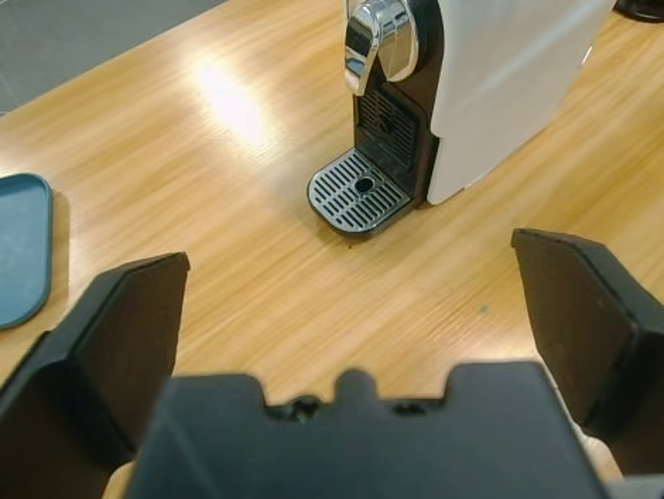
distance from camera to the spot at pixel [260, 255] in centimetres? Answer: 40.1 cm
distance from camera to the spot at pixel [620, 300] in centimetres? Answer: 7.7 cm
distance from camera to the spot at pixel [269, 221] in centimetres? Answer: 42.0 cm
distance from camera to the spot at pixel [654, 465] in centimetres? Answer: 7.1 cm
